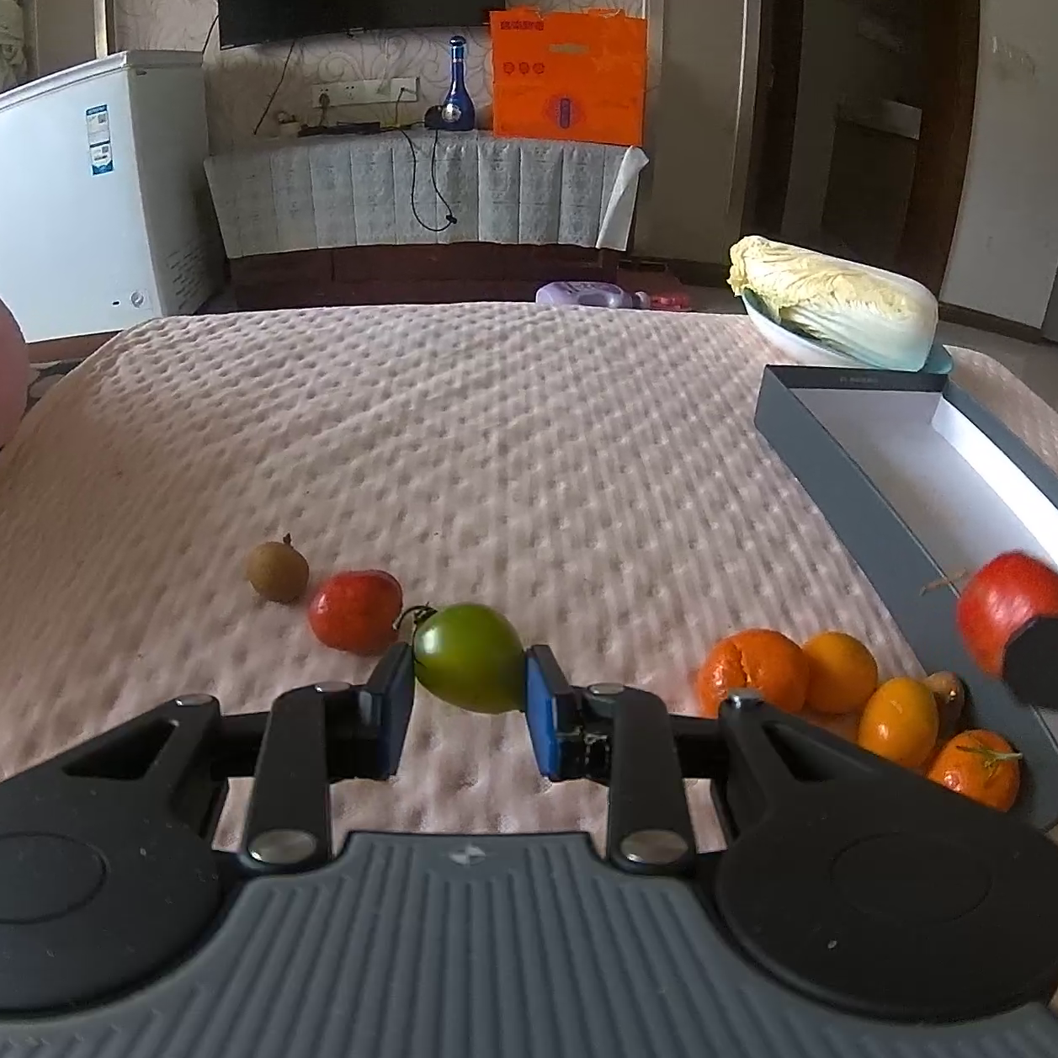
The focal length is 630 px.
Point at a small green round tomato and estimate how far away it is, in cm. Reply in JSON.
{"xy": [469, 651], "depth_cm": 14.6}
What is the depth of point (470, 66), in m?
1.597
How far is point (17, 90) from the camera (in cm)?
106.1
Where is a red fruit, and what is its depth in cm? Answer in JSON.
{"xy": [356, 606], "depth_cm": 22.2}
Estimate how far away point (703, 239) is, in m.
1.964
